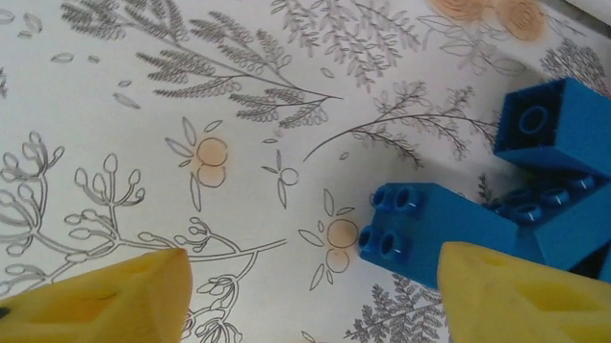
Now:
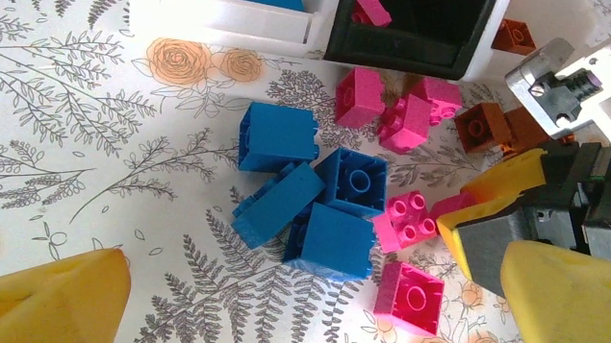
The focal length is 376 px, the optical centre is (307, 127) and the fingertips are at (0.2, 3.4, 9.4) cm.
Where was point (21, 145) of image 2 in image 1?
[268, 40]
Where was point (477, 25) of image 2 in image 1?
out of view
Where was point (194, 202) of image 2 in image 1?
[440, 180]
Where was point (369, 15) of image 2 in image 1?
out of view
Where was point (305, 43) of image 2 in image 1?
out of view
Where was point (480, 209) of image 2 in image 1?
out of view
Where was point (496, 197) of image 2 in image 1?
out of view
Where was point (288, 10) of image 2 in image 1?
out of view
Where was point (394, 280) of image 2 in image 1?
out of view
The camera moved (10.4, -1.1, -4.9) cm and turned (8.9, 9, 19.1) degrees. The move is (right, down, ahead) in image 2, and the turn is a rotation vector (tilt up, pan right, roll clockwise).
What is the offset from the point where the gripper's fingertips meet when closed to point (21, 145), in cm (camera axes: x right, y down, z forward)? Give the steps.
Match in image 1: (268, 40)
Lens distortion: small
Corrected for the turn = (268, 40) rotated by (-8.9, -9, -19.1) degrees = (192, 125)
Parallax in x = 192 − 21 = 171 px
Pixels from centre = 192 − 307 = -115 px
Depth = (focal length × move right − pixels from centre × move ahead) ÷ parallax = (376 × 10.4 − (-115) × (-4.9)) ÷ 171 = (3910.4 − 563.5) ÷ 171 = 3346.9 ÷ 171 = 19.6 cm
Right of the camera ≈ -15.1 cm
Down from the camera ≈ 1.0 cm
From the fingertips = (right, down, depth) − fingertips = (-15.1, 1.0, 19.6) − (0.2, 3.4, 9.4) = (-15.3, -2.4, 10.2) cm
Between the fingers? no
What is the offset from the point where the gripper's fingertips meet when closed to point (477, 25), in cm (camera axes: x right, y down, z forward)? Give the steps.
Match in image 1: out of view, so can't triangulate
Estimated depth ≈ 27.7 cm
Right of the camera ≈ 12.7 cm
Down from the camera ≈ -7.6 cm
From the fingertips = (right, down, depth) − fingertips = (12.7, -7.6, 27.7) − (0.2, 3.4, 9.4) = (12.5, -11.0, 18.3) cm
Between the fingers? no
